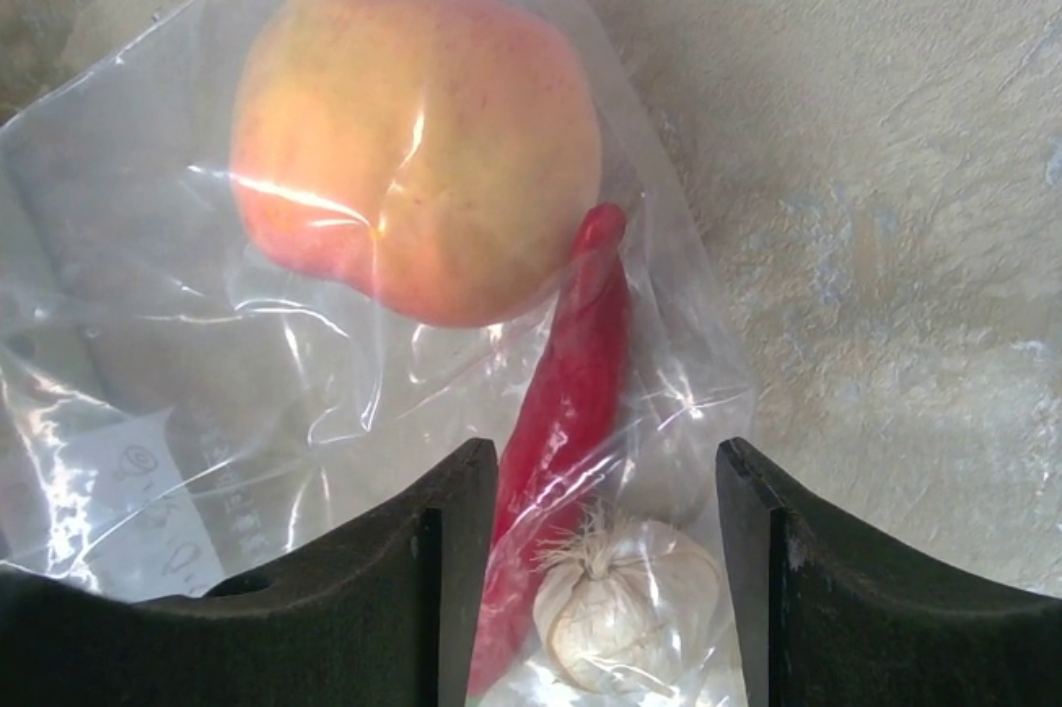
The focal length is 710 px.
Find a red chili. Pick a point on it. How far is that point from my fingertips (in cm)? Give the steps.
Where the fingertips would meet: pixel (605, 452), depth ≈ 15.0 cm
Red chili: pixel (549, 461), depth ≈ 18.2 cm
Forward = object depth - fingertip depth = 18.2 - 15.0 = 3.2 cm
Right of the fingertips ≈ -1.5 cm
Down from the fingertips ≈ 0.6 cm
Straight-line distance = √(forward² + right² + down²) = √(3.2² + (-1.5)² + 0.6²) = 3.6 cm
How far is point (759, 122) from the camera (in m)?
0.167
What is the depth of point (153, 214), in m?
0.226
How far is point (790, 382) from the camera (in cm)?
18.2
